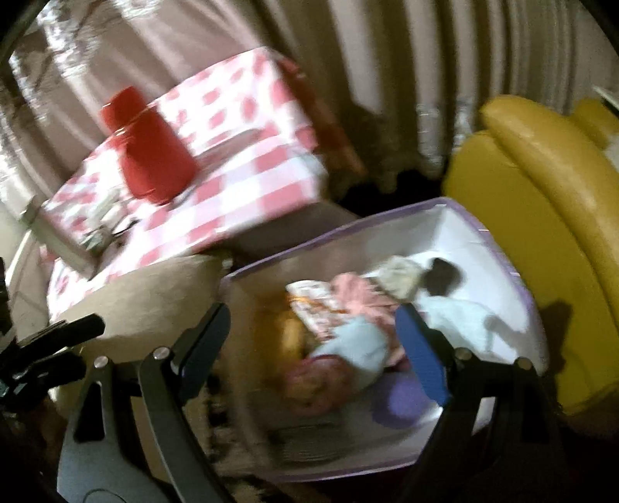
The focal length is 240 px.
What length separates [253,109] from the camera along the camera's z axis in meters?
0.453

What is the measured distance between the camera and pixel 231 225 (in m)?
0.290

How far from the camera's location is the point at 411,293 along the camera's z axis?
31.2cm

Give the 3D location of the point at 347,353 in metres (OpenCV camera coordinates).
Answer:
(0.036, 0.117, 0.226)

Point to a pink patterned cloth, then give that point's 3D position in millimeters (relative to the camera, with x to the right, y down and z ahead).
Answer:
(360, 298), at (56, 68, 276)

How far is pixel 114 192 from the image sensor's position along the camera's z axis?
428 mm

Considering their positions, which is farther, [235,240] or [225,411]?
[235,240]

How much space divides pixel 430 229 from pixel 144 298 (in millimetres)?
367

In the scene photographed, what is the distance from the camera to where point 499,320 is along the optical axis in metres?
0.216

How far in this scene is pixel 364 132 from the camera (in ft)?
2.489

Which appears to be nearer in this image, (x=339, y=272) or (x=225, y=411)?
(x=225, y=411)

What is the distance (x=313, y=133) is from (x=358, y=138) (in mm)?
508

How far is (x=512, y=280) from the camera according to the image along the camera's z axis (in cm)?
18.6

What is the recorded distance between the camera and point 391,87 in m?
0.633

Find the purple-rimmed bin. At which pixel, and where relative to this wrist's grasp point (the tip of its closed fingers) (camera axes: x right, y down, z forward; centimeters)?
(457, 217), offset (17.8, -6.7, 12.9)

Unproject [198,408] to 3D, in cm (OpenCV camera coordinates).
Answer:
(-9.5, 13.9, 14.5)

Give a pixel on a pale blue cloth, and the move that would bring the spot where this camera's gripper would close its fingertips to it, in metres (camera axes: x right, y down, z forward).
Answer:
(360, 344), offset (0.048, 0.072, 0.101)

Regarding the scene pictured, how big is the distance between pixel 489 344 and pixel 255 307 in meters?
0.318

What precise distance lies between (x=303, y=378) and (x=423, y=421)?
0.168 m

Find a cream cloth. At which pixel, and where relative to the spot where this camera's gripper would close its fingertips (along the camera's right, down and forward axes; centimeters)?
(399, 277), offset (11.9, 1.4, 18.9)

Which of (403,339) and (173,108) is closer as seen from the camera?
(403,339)
